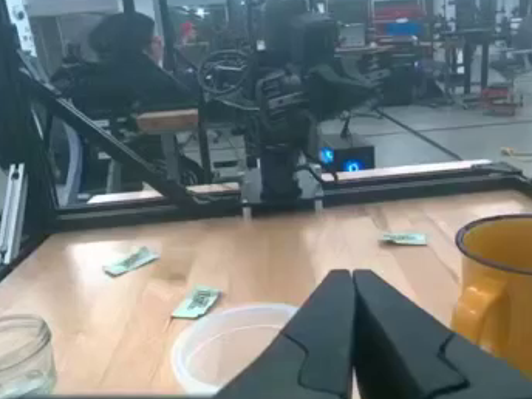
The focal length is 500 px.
For alignment with the handle at (475,310), would you move the gripper left or right?
Right

Is the handle at (475,310) beyond where the jaws end up after a 6 inches advance along their pointing direction?
Yes

